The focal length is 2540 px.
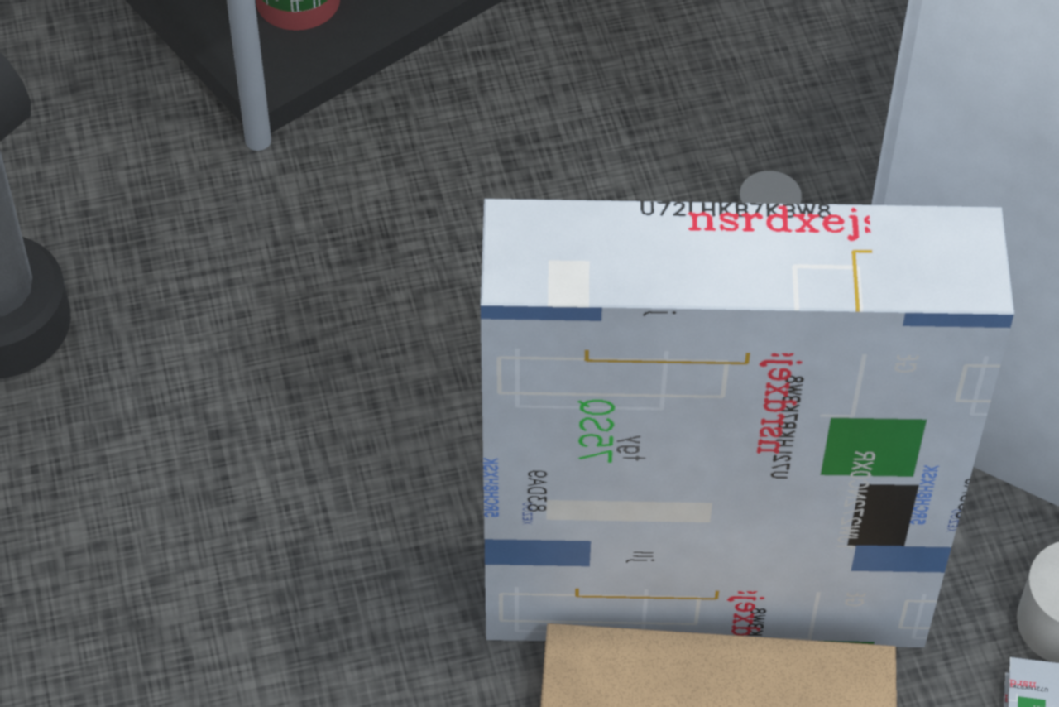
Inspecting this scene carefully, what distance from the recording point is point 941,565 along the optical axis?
3.810ft

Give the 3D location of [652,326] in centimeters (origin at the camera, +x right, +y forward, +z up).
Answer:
(4.9, 101.5, 1.1)

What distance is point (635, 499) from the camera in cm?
112.0

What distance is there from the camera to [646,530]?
1140 millimetres

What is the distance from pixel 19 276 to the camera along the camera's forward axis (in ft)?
4.211

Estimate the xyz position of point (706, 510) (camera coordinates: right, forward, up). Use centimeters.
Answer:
(7.9, 112.6, -7.0)

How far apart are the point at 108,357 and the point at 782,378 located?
1.400 ft

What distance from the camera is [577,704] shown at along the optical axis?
117.3 cm

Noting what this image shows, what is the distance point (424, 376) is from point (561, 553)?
190 millimetres

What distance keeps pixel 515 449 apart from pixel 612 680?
0.151m

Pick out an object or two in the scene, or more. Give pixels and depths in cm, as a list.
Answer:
- box (732, 412): 106.3 cm

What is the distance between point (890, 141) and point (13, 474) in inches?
18.53

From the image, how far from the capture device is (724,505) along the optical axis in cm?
112.2

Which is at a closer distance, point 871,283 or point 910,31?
point 871,283

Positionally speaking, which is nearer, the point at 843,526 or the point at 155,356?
the point at 843,526

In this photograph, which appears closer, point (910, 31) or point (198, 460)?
point (910, 31)

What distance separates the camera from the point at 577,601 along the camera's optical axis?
46.97 inches

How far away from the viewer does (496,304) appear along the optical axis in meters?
1.005
